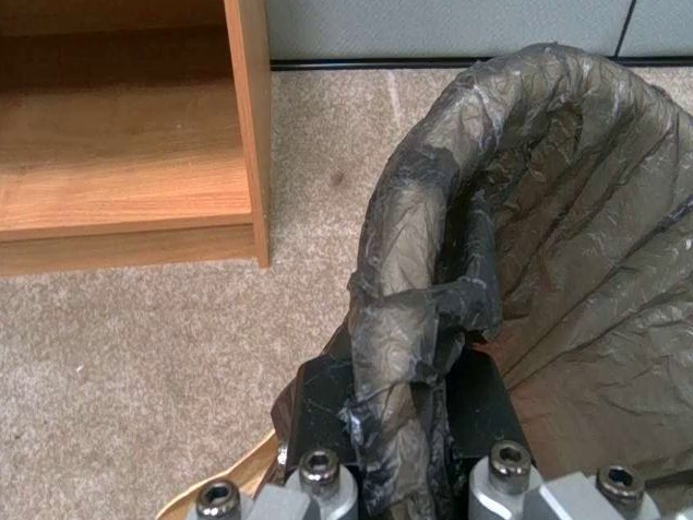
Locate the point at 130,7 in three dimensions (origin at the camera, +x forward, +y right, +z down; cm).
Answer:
(77.4, -30.8, -26.9)

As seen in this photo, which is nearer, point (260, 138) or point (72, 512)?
point (72, 512)

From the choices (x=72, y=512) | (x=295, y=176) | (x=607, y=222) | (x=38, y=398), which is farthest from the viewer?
(x=295, y=176)

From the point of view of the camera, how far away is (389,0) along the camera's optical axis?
81.2cm

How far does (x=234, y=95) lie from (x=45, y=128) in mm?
238

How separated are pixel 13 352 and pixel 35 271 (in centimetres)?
8.7

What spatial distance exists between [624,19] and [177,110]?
0.684m

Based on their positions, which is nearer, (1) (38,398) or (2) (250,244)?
(1) (38,398)

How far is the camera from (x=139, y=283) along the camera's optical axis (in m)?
0.637

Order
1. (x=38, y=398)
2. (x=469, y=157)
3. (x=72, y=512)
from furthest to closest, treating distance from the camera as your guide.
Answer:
(x=38, y=398)
(x=72, y=512)
(x=469, y=157)

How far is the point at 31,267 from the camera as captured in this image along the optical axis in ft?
2.083

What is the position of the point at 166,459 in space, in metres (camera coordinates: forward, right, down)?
(0.525, -0.181, 0.150)

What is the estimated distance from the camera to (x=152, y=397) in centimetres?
55.9

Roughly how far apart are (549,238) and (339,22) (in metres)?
0.698

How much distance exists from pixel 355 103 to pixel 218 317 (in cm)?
34.6

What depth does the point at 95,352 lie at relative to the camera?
1.925ft

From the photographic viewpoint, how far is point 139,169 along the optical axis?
64.1 centimetres

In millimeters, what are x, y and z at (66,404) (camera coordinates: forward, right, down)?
(553, -296, 115)

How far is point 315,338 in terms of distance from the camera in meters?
0.605

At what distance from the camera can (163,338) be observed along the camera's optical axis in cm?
59.9

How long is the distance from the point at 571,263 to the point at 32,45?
814 mm

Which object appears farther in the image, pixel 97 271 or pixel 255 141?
pixel 97 271

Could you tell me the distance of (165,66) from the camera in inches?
29.39
